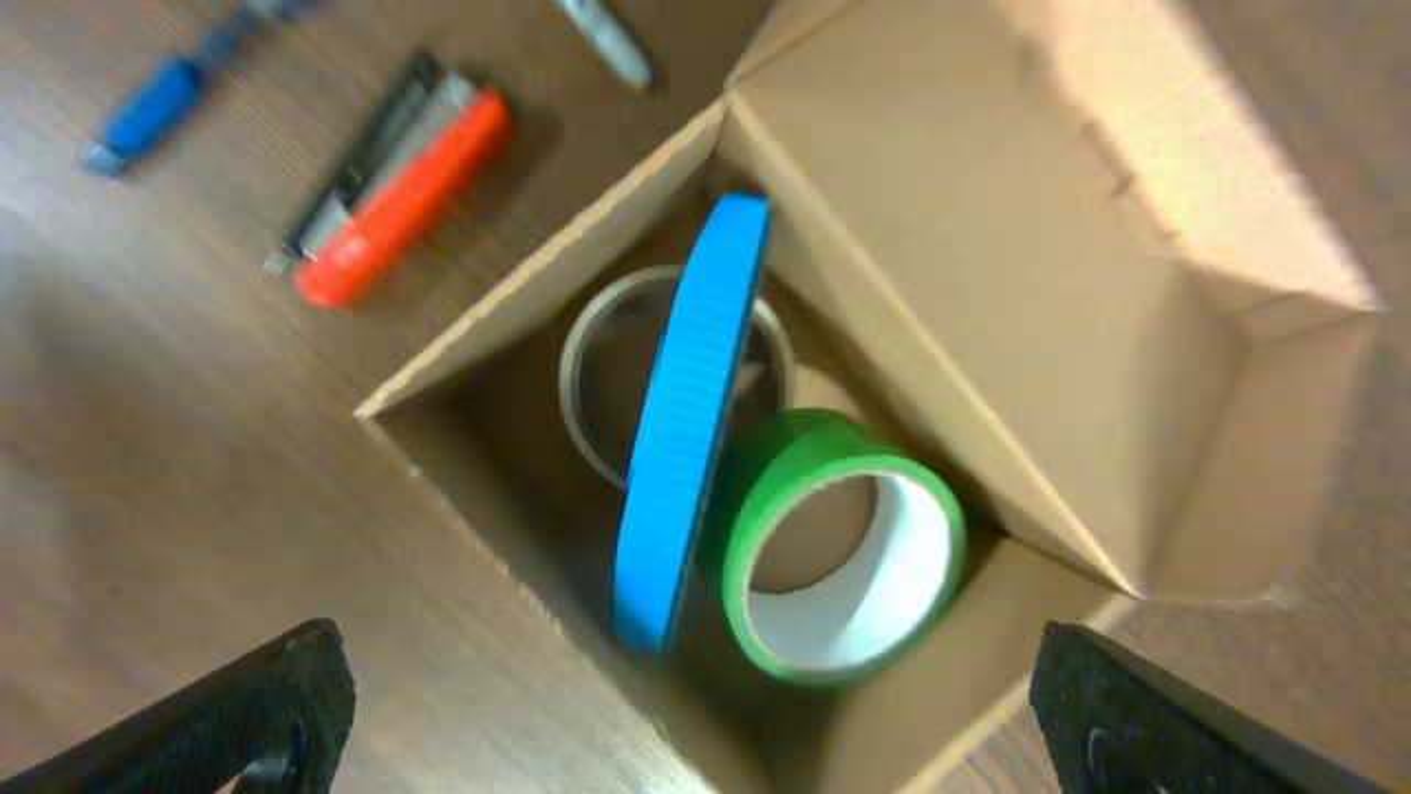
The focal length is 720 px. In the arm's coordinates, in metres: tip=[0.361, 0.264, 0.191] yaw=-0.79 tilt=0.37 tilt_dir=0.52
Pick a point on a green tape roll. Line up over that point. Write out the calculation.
Green tape roll: at (821, 631)
Spot straight below the gripper: (659, 478)
Gap right in the image ≈ 0.065 m
Gap up in the image ≈ -0.070 m
Image right, in the arm's axes = (cos(yaw), sin(yaw)) = (cos(-0.79), sin(-0.79)) = (0.704, -0.710)
Image up, in the arm's axes = (-sin(yaw), cos(yaw)) = (0.710, 0.704)
Move = gap right × image right + gap up × image up = 0.065 × (0.704, -0.710) + (-0.070) × (0.710, 0.704) = (-0.004, -0.095) m
New position = tip + move = (0.361, 0.264) + (-0.004, -0.095) = (0.357, 0.169) m
Length of the move = √((-0.004)² + (-0.095)²) = 0.095 m
Lined up to begin with (within 0.02 m)? 0.095 ≥ 0.02, so no
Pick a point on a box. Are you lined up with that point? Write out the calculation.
Box: at (1070, 285)
Spot straight below the gripper: (659, 478)
Gap right in the image ≈ 0.136 m
Gap up in the image ≈ 0.062 m
Image right, in the arm's axes = (cos(yaw), sin(yaw)) = (cos(-0.79), sin(-0.79)) = (0.704, -0.710)
Image up, in the arm's axes = (-sin(yaw), cos(yaw)) = (0.710, 0.704)
Move = gap right × image right + gap up × image up = 0.136 × (0.704, -0.710) + 0.062 × (0.710, 0.704) = (0.140, -0.053) m
New position = tip + move = (0.361, 0.264) + (0.140, -0.053) = (0.501, 0.211) m
Length of the move = √(0.140² + (-0.053)²) = 0.150 m
Lined up (within 0.02 m)? 0.150 ≥ 0.02, so no
